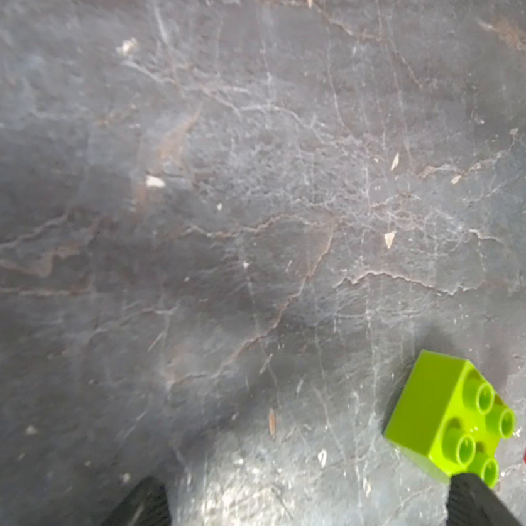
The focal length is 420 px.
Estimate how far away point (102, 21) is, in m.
0.090
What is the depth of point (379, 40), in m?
0.138
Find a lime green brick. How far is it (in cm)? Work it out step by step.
Position in the image: (452, 420)
Opposite edges: (400, 396), (498, 441)
Size in pixels = sqrt((498 - 400)**2 + (441 - 396)**2) = 108 px
Physical size ~ 3.6 cm
Depth = focal length * physical size / size in pixels = 420 * 3.6 / 108 = 14.0 cm
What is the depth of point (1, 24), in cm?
8.1
